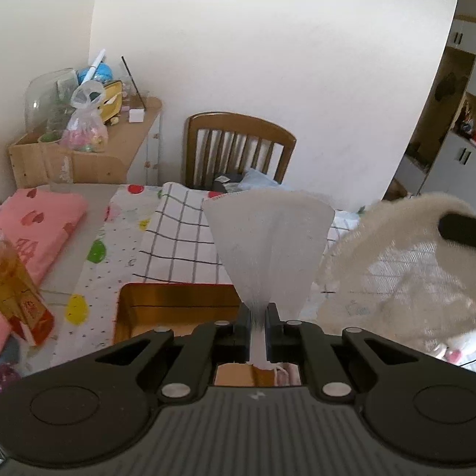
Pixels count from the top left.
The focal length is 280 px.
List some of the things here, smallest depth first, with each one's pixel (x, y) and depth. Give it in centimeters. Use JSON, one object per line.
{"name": "brown cardboard box", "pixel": [142, 307], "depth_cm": 34.9}
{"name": "clear plastic bag", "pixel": [85, 131], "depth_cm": 55.2}
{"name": "blue ball", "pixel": [103, 74], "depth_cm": 75.7}
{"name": "small white box", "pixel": [135, 115], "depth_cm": 80.3}
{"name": "white cabinet", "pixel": [143, 170], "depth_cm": 82.1}
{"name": "clear plastic container", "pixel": [127, 89], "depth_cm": 84.6}
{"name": "wooden chair", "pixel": [218, 142], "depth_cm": 113.9}
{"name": "white cabinet", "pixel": [408, 174], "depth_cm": 269.8}

